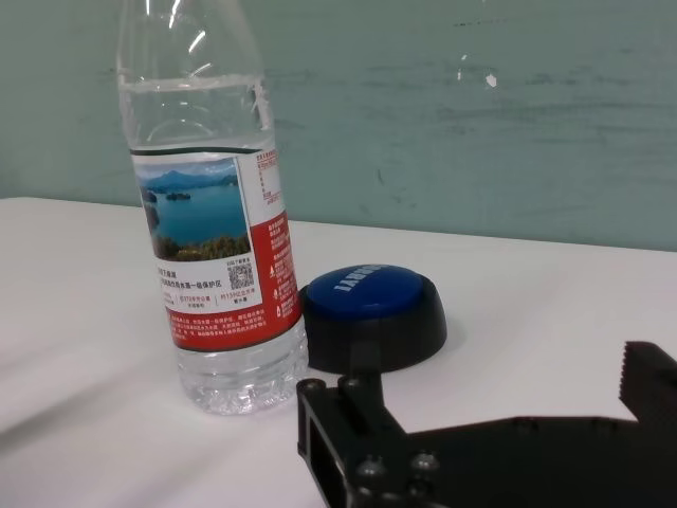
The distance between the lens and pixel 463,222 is 548 mm.
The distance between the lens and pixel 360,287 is 342 mm.
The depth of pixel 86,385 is 352 mm.
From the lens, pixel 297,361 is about 310 mm away.
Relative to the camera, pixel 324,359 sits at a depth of 334 mm.
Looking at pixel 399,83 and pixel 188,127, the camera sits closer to pixel 188,127.
